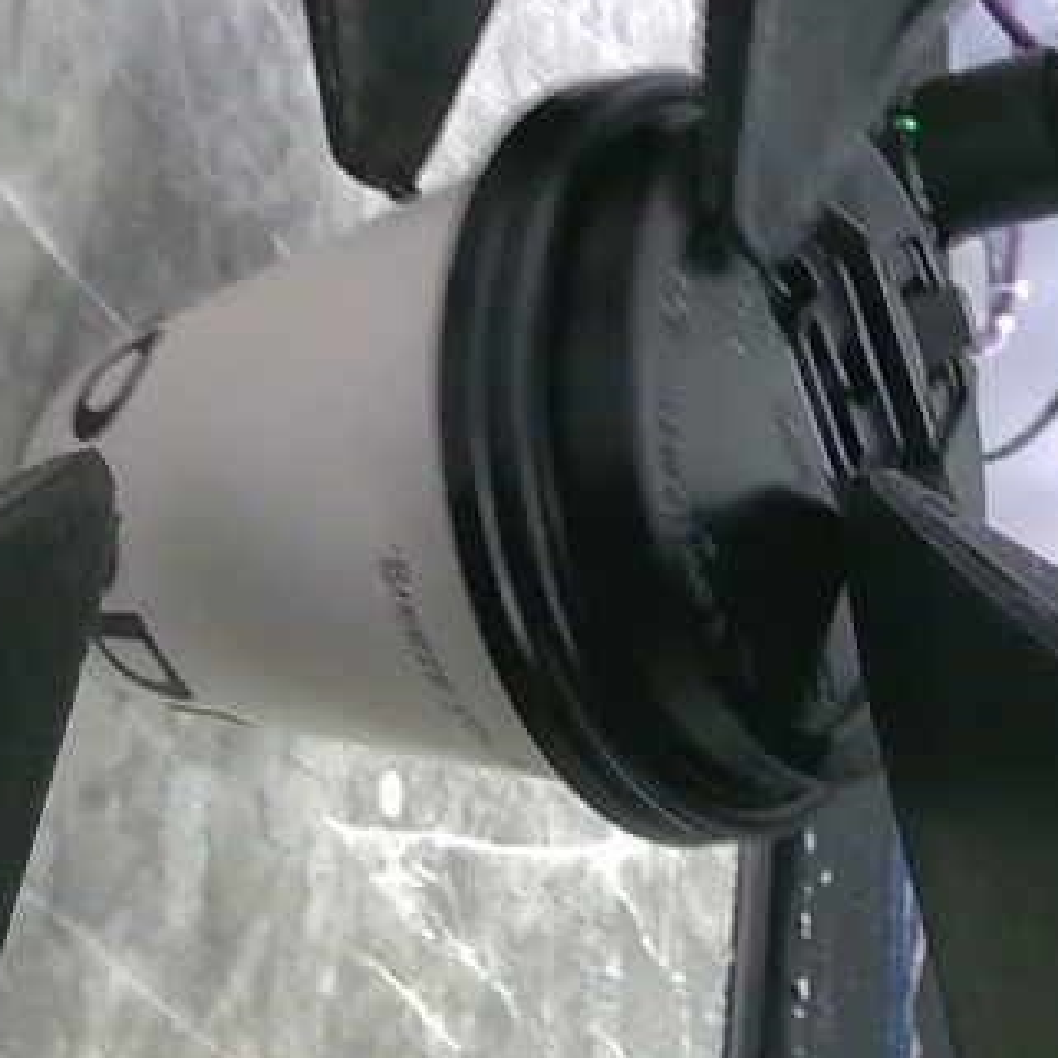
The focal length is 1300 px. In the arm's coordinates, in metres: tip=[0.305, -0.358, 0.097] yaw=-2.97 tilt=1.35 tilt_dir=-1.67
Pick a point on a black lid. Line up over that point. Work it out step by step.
Black lid: pixel (664, 407)
Spot straight below the gripper: (471, 494)
Offset right in the picture ≈ -0.008 m, ignoring height (the point only appears right of the landing spot because of the viewpoint)
Offset up in the picture ≈ 0.003 m
Picture right, in the arm's axes = (cos(yaw), sin(yaw)) = (cos(-2.97), sin(-2.97)) = (-0.985, -0.171)
Picture up, in the arm's axes = (-sin(yaw), cos(yaw)) = (0.171, -0.985)
Move = offset right * picture right + offset up * picture up = -0.008 * (-0.985, -0.171) + 0.003 * (0.171, -0.985) = (0.008, -0.002) m
Goal = tip + move = (0.305, -0.358) + (0.008, -0.002) = (0.313, -0.360) m
Length of the move = sqrt(0.008^2 + (-0.002)^2) = 0.008 m
Lined up already (within 0.02 m)? 0.008 < 0.02, so yes
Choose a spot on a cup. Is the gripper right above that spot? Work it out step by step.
Cup: pixel (479, 489)
Spot straight below the gripper: (471, 494)
Offset right in the picture ≈ -0.020 m
Offset up in the picture ≈ -0.006 m
Picture right, in the arm's axes = (cos(yaw), sin(yaw)) = (cos(-2.97), sin(-2.97)) = (-0.985, -0.171)
Picture up, in the arm's axes = (-sin(yaw), cos(yaw)) = (0.171, -0.985)
Move = offset right * picture right + offset up * picture up = -0.020 * (-0.985, -0.171) + (-0.006) * (0.171, -0.985) = (0.019, 0.009) m
Goal = tip + move = (0.305, -0.358) + (0.019, 0.009) = (0.324, -0.349) m
Length of the move = sqrt(0.019^2 + 0.009^2) = 0.021 m
Lined up (within 0.02 m)? 0.021 >= 0.02, so no
